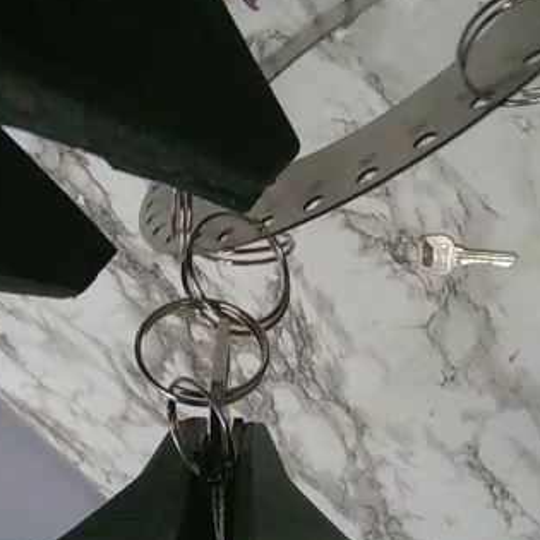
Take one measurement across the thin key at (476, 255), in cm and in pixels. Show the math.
Real span ~ 5.1 cm
Edges: (422, 255), (516, 255)
Span in the image = 516 - 422 = 94 px
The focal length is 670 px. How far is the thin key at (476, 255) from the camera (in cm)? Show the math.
Depth = focal length * real span / span in the image = 670 * 5.1 / 94 = 36.4 cm
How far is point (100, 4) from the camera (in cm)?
7.7
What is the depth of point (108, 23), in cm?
7.7
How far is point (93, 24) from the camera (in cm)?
7.6
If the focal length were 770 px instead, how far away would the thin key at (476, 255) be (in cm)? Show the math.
Depth = focal length * real span / span in the image = 770 * 5.1 / 94 = 41.8 cm
